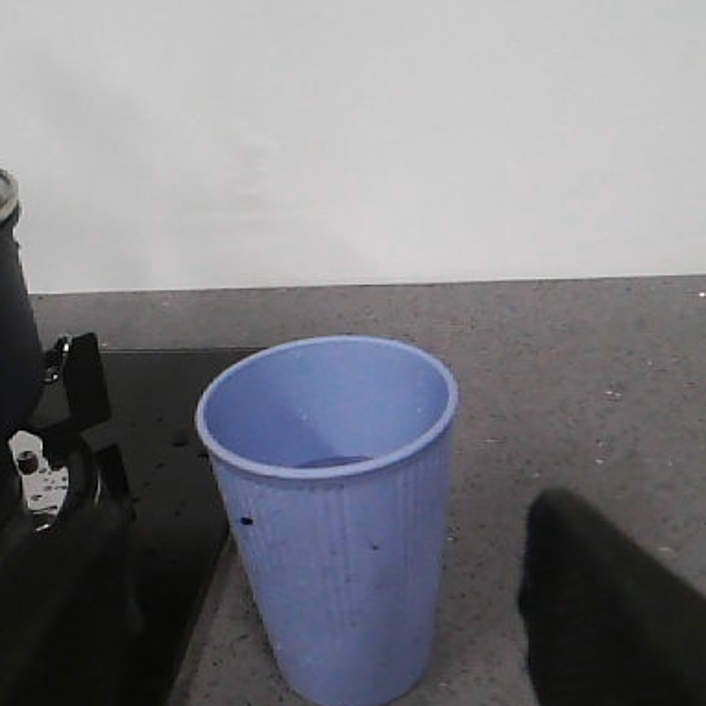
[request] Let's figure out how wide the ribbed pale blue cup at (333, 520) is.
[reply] 7.0 cm
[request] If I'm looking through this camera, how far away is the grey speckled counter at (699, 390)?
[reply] 46.5 cm
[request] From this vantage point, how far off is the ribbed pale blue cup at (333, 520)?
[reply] 25.8 cm
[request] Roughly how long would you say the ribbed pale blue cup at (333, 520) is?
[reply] 12.2 cm
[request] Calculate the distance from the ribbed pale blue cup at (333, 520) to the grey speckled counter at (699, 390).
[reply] 27.9 cm
